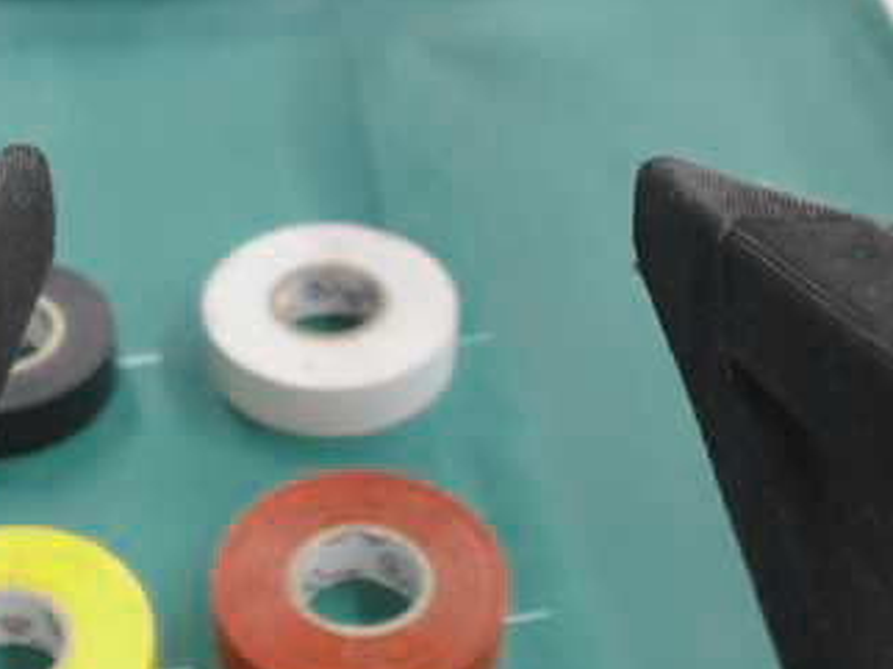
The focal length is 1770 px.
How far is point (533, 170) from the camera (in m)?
0.633
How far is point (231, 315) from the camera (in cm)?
52.5
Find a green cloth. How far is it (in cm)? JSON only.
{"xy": [447, 62], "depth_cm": 69.0}
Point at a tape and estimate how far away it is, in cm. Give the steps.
Pixel: (378, 528)
Edges: (212, 592), (508, 592)
Size in pixels = 508 − 212 = 296 px
Real size ≈ 7.4 cm
Depth = focal length × real size ÷ size in pixels = 1770 × 7.4 ÷ 296 = 44.2 cm
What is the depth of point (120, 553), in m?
0.475
